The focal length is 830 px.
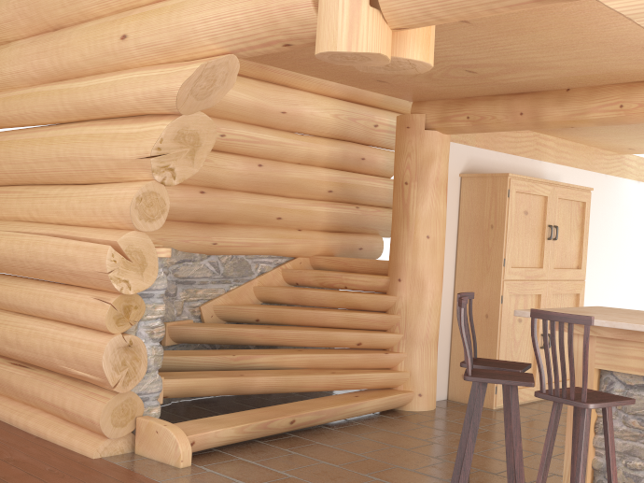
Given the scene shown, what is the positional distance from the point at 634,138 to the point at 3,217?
7.12m

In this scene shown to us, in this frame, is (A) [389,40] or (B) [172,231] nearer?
(A) [389,40]

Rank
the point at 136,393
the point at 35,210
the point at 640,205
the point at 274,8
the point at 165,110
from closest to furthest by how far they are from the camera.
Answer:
the point at 274,8 → the point at 165,110 → the point at 136,393 → the point at 35,210 → the point at 640,205

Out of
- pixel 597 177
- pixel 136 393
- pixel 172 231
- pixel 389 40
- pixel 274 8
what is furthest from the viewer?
pixel 597 177

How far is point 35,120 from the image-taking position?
6.87m

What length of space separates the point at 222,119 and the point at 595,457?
4739 mm

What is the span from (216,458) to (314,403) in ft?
4.68

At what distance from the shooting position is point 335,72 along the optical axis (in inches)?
275

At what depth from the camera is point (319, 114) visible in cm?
882

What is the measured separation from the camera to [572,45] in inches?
221

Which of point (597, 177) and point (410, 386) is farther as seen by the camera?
point (597, 177)

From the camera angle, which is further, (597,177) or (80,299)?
(597,177)

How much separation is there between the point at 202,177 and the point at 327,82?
6.38 ft

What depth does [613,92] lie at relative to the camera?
267 inches

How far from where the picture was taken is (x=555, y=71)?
21.2 ft

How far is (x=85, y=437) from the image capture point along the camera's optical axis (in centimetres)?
599

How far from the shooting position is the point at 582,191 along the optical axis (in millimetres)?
9494

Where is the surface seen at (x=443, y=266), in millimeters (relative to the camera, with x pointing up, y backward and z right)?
(-254, -8305, 1224)

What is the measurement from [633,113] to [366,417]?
3.53m

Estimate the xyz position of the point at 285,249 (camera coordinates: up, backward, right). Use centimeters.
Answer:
(-9, -867, -39)

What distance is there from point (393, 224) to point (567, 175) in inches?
129

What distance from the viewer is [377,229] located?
972 centimetres

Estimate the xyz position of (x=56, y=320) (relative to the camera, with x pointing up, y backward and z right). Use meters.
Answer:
(-0.62, -6.50, -2.09)
